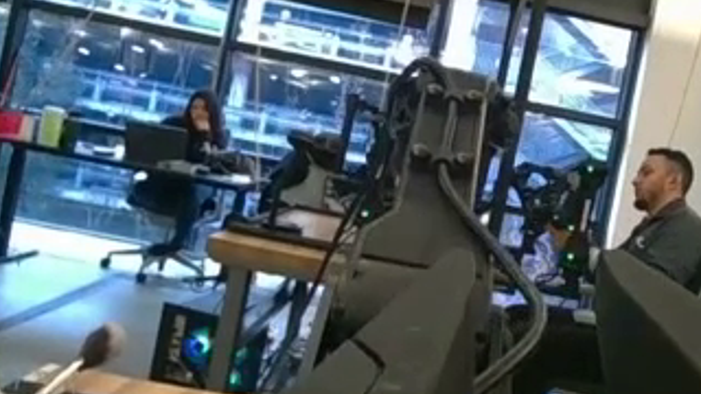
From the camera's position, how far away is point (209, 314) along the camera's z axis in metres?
2.513

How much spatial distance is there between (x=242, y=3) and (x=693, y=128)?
2958 millimetres

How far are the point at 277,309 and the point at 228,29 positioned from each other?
2299mm

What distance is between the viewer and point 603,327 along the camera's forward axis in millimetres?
97

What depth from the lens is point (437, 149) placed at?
38.8cm

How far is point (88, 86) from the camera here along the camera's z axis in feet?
15.553

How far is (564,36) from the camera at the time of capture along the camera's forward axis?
4.453 m

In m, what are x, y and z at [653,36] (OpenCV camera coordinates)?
(1.881, -1.002, 4.136)

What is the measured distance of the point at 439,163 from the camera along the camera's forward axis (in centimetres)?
38.3

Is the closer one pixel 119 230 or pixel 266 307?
pixel 266 307

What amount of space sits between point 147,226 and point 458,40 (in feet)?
7.273

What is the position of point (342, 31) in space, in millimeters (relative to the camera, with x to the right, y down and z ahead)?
(-38, -1070, 4618)

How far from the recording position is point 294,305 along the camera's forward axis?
3.123m

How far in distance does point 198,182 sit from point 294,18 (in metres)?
1.241

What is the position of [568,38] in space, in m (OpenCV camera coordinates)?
(1.423, -1.041, 4.451)

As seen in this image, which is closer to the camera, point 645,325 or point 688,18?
point 645,325

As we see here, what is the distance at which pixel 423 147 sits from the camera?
1.268 feet

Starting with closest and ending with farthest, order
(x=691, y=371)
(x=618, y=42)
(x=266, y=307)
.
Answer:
(x=691, y=371), (x=266, y=307), (x=618, y=42)

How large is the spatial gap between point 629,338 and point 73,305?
4.166 meters

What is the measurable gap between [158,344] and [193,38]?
8.575 ft

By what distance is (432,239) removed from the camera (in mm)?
341

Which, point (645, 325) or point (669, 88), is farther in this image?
point (669, 88)

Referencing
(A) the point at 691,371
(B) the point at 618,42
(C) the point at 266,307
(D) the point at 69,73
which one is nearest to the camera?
(A) the point at 691,371
